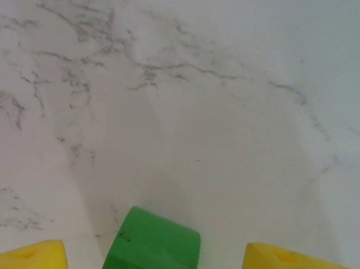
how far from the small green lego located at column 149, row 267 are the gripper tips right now 0.5 centimeters
